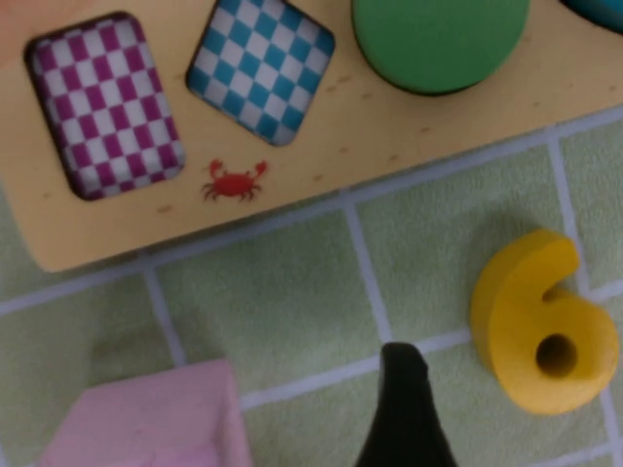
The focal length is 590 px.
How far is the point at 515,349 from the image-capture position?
148 millimetres

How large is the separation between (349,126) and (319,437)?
0.085m

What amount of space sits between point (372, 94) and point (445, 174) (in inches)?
1.28

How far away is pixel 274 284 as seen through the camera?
15.6cm

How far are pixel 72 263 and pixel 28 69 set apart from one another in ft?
0.146

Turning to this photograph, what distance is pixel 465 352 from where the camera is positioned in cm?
16.1

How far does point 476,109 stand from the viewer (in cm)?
13.6

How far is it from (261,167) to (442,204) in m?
0.050

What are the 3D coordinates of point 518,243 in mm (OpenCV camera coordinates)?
(53, 1, 154)

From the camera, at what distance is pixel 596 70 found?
13.6 cm

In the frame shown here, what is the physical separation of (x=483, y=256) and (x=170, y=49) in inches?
3.66

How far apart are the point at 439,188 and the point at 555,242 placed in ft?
0.102

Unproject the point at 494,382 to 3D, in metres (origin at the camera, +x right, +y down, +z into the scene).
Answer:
(0.049, 0.039, 0.163)

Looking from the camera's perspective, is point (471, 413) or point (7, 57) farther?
point (471, 413)

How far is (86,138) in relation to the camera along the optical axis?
0.139 m

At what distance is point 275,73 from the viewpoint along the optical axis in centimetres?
13.5

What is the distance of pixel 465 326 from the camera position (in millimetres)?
160

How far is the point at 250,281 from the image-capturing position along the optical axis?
6.14 inches

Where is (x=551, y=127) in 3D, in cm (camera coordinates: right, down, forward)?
(6.1, -2.9, 15.3)
